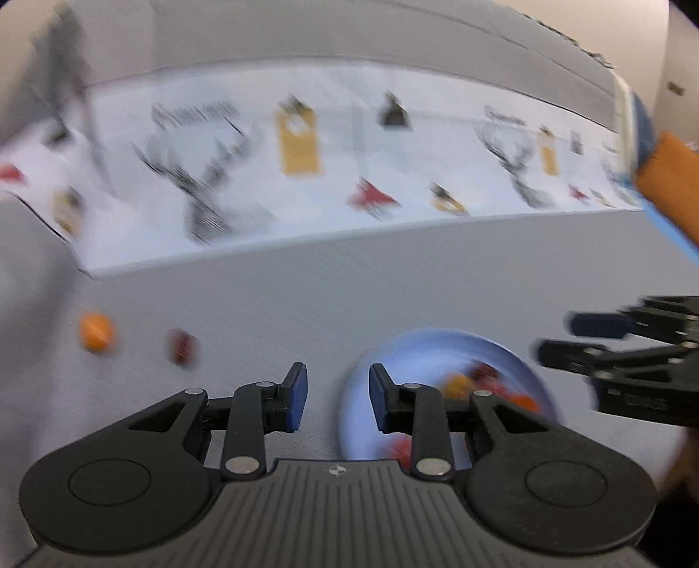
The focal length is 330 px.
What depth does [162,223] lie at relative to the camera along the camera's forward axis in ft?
1.297

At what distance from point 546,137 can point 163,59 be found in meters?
0.832

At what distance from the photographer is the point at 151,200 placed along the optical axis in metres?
0.404

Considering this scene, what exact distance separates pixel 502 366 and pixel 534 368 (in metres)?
0.052

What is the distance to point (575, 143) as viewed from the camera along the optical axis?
0.672 metres

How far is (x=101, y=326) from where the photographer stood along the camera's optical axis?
0.252 meters

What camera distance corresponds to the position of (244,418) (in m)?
0.080

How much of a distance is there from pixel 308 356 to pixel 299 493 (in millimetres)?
239

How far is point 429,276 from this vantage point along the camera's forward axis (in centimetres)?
38.7

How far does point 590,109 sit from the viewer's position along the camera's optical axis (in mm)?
660

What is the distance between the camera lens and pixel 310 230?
0.429 meters

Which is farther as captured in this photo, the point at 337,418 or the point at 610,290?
the point at 610,290

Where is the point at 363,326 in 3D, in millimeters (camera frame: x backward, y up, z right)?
(-322, -35, 22)

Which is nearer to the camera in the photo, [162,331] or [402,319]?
[162,331]

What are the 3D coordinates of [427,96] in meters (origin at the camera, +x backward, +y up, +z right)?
(-0.500, 0.355, 0.158)

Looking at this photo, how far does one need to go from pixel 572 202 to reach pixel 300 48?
2.331 feet

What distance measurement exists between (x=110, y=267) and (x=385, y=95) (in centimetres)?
49.6

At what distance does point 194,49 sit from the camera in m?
0.347

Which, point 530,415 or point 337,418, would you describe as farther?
point 337,418

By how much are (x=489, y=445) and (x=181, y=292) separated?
1.104ft

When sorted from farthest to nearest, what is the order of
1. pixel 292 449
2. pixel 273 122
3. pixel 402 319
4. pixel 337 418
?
pixel 273 122 → pixel 402 319 → pixel 337 418 → pixel 292 449

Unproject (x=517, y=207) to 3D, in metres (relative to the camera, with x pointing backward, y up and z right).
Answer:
(-0.565, 0.168, 0.353)

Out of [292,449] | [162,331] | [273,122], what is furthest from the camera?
[273,122]
